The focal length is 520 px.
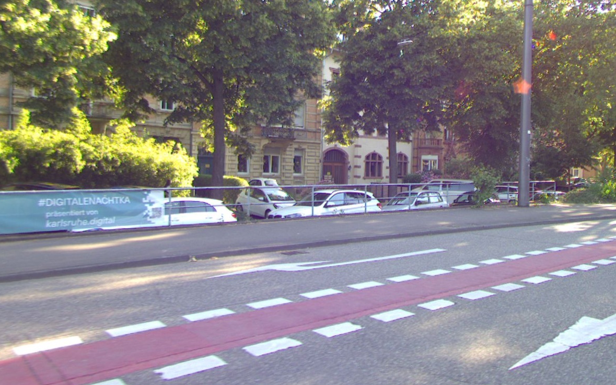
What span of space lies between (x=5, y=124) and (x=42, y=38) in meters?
18.5

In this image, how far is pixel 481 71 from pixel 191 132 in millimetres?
19119

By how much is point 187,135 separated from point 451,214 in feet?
77.8

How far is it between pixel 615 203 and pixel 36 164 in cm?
2387

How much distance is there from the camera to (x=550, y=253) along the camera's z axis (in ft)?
30.4

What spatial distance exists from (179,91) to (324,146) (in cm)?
2476

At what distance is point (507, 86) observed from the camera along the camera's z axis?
27.5 meters

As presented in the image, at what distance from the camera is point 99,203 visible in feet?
34.7

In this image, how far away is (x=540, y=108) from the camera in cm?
3255

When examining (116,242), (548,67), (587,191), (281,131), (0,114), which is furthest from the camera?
(281,131)

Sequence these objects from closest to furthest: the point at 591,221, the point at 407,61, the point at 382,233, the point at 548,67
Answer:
the point at 382,233 < the point at 591,221 < the point at 407,61 < the point at 548,67

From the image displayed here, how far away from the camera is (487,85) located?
2732 centimetres

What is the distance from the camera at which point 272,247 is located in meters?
9.73

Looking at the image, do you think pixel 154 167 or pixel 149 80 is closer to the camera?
pixel 149 80

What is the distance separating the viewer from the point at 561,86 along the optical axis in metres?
35.2

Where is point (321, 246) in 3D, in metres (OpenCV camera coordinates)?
(0.26, 0.98, 9.91)

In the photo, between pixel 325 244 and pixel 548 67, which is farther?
pixel 548 67

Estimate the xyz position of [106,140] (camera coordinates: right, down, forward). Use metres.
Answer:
(-9.79, -2.46, 25.73)

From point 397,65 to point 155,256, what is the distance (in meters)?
20.1

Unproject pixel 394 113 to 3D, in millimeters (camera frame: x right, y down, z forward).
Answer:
(4351, -3814, 25761)

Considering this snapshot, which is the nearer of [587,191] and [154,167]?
[587,191]

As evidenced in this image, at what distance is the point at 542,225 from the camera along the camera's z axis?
1362 cm

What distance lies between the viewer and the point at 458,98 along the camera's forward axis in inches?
1266
